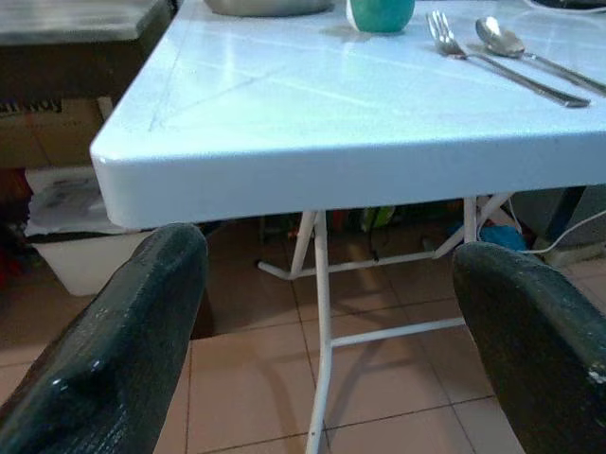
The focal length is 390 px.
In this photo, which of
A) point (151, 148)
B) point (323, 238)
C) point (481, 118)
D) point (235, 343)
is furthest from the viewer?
point (235, 343)

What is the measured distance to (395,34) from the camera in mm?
440

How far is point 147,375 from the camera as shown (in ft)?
0.217

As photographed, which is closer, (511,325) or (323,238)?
(511,325)

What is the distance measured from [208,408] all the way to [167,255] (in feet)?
2.903

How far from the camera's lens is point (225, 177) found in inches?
8.00

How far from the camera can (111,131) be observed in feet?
0.716

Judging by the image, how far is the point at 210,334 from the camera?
3.208 ft

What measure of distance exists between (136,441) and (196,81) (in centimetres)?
28.4

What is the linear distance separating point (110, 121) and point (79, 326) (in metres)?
0.206

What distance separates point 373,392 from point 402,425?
0.088 meters

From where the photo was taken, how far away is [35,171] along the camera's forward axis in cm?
105.7

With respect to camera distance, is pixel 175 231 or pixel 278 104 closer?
pixel 175 231

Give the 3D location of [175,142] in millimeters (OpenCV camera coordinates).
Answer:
(-71, -44, 207)

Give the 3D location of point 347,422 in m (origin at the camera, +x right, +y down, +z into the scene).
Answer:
(0.087, 0.429, 0.827)

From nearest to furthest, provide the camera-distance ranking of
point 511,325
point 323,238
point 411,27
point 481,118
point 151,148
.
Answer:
point 511,325
point 151,148
point 481,118
point 411,27
point 323,238

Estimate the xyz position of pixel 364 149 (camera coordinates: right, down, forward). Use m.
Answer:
(0.031, -0.041, 0.211)

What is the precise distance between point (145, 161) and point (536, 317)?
0.181 metres

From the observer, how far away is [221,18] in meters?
0.544

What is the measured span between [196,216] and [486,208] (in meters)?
0.760

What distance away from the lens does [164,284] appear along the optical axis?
2.85 inches

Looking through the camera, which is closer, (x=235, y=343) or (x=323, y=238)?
(x=323, y=238)

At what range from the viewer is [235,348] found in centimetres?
95.1
